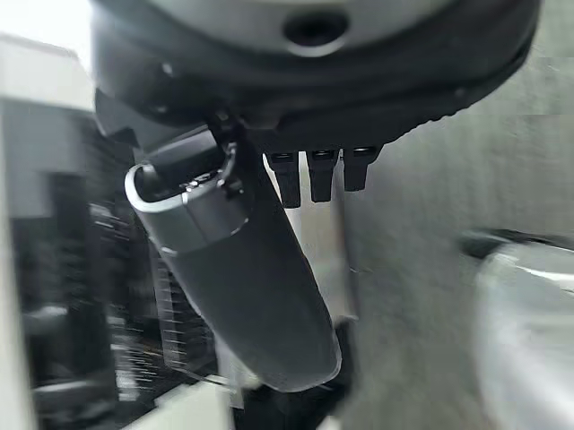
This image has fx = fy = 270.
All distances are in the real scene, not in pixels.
The distance from point (426, 193) to point (467, 133) is 6.0in.
From the lens, point (503, 141) is about 21.9in away.
Point (416, 374) is at a depth of 28.2in.
In camera coordinates, point (411, 317) has a depth of 27.9in.
